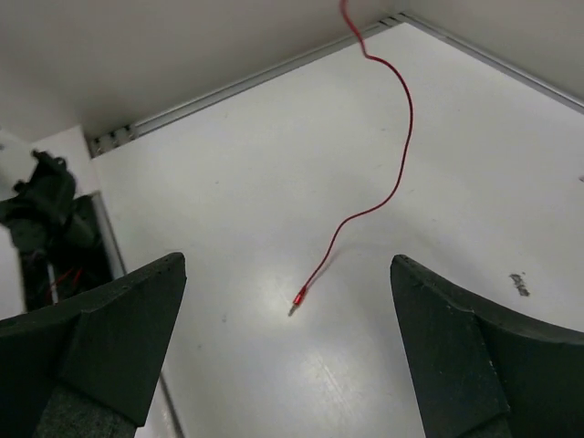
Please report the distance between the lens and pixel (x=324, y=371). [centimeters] 36.7
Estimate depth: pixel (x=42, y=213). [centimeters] 37.6
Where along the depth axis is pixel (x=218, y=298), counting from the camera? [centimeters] 42.8
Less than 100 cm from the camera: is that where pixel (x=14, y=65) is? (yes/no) Yes.
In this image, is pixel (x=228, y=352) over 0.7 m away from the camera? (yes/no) No.
